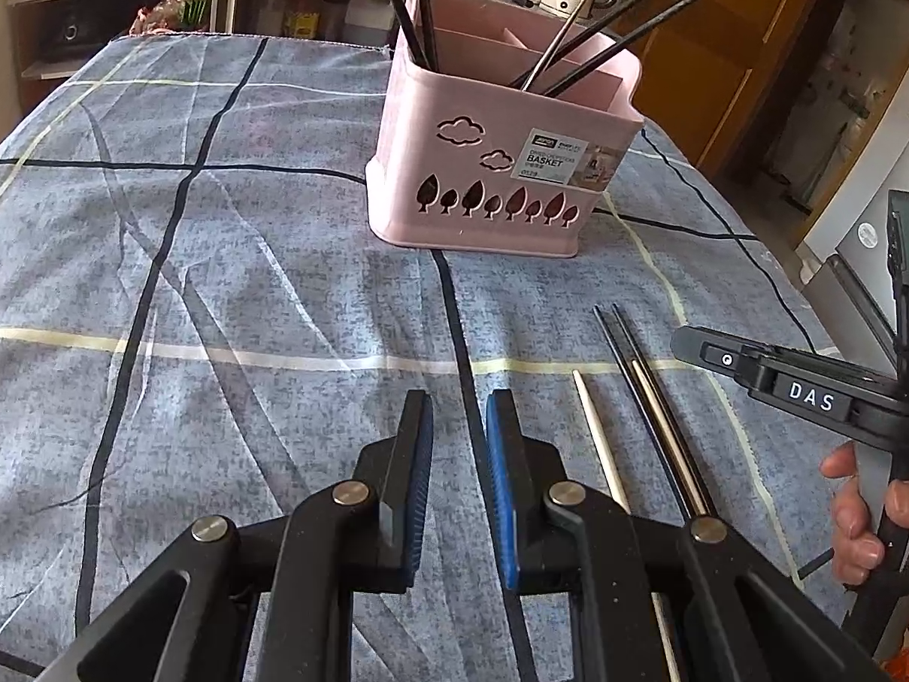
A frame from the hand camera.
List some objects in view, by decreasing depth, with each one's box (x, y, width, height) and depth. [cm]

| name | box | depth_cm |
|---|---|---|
| black chopstick | [612, 305, 106, 210] | 21.0 |
| wooden chopstick | [632, 359, 82, 161] | 19.7 |

